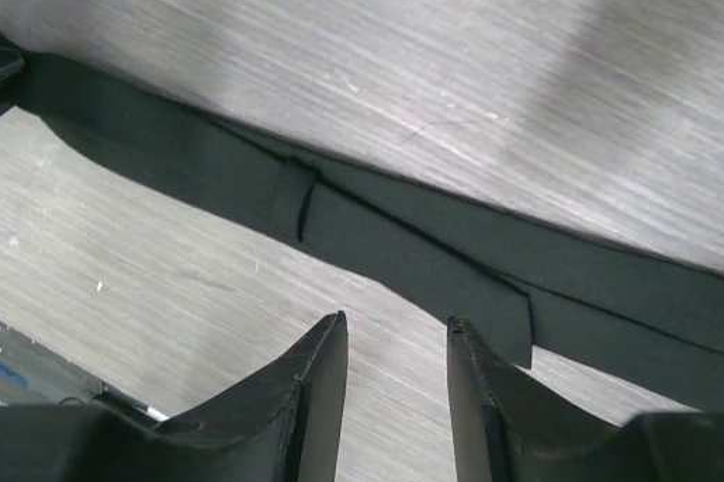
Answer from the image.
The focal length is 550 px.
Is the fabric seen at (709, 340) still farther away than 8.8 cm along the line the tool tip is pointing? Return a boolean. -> false
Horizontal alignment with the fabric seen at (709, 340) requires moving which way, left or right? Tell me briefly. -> Right.
